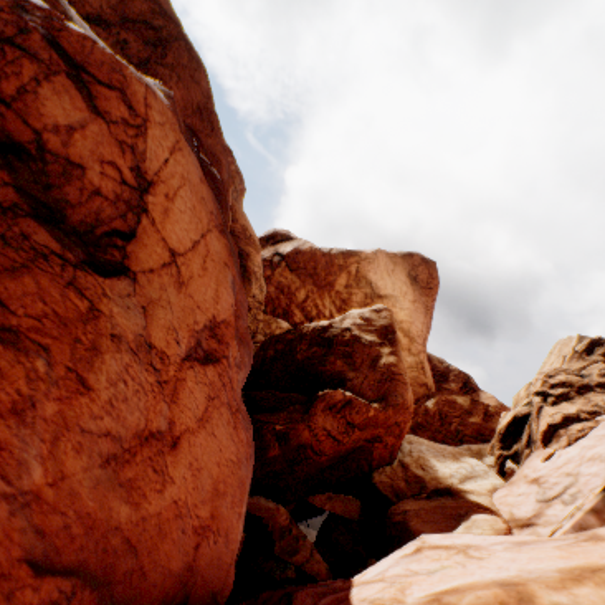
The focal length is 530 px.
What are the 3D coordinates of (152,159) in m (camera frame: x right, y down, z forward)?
(-3.50, -3.20, 12.92)

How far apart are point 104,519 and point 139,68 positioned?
2766cm

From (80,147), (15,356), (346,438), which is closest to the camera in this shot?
(15,356)

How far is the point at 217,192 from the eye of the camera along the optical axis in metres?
19.1

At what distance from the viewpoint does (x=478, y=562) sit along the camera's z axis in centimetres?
811

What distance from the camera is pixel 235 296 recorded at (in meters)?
15.7

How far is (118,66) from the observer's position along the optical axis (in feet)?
43.8

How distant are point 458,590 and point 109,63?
13123mm

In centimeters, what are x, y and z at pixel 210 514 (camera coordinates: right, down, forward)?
(-214, 495, 1160)

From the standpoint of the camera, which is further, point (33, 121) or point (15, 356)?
point (33, 121)

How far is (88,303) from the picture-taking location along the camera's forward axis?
925 centimetres

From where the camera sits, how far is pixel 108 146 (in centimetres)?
1199

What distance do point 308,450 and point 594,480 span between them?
1381cm

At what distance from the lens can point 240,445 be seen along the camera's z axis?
13.9 metres

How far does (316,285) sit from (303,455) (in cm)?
2156

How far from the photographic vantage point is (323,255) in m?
47.0

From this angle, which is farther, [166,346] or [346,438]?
[346,438]

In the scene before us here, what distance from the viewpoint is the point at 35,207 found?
1009cm

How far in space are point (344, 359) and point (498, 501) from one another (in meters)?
11.5

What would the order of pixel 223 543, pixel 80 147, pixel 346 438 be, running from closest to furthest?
1. pixel 80 147
2. pixel 223 543
3. pixel 346 438

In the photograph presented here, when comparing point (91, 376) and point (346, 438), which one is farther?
point (346, 438)

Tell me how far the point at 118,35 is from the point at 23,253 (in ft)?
88.3

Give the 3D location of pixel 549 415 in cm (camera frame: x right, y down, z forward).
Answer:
(1399, 658, 2965)
